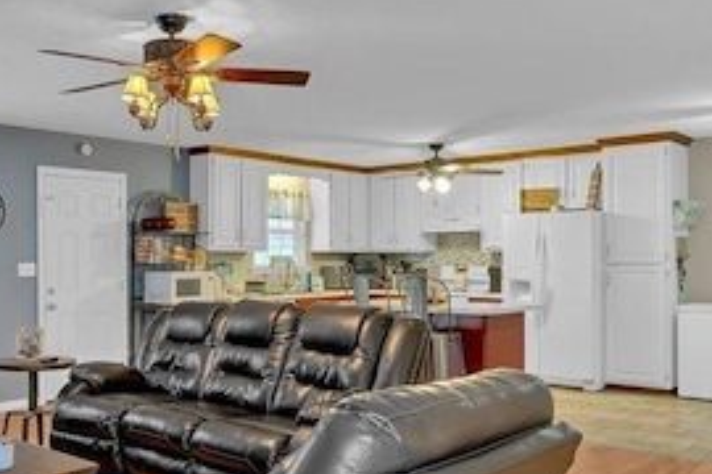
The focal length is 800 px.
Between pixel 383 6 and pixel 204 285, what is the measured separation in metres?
4.28

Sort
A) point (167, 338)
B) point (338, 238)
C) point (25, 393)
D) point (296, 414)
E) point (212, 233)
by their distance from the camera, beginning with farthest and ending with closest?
point (338, 238) > point (212, 233) > point (25, 393) > point (167, 338) > point (296, 414)

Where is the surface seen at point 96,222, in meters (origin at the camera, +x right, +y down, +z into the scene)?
(-2.44, -0.13, 7.20)

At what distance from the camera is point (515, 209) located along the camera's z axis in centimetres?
871

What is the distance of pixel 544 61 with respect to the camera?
16.2ft

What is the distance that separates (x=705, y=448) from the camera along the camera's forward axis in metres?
5.50

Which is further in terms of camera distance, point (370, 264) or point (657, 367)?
point (370, 264)

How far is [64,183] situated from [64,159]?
216mm

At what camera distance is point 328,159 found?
9.06 metres

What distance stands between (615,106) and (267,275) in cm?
413

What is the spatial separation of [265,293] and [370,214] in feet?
6.25

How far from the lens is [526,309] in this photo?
7.82m

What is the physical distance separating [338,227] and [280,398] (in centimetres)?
539

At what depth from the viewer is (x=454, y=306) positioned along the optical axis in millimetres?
8221

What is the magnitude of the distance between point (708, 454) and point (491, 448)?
4.32 m

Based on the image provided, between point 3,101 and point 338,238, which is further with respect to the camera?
point 338,238

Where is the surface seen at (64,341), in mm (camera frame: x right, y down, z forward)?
(-2636, 944, 6880)

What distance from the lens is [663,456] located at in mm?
5253

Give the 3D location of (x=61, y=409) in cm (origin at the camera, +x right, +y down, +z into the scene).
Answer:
(-168, 99, 433)

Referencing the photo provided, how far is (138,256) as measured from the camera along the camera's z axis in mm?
7518

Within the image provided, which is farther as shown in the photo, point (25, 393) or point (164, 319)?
point (25, 393)

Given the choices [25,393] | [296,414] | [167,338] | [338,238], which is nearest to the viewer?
[296,414]

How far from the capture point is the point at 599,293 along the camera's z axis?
7814 millimetres
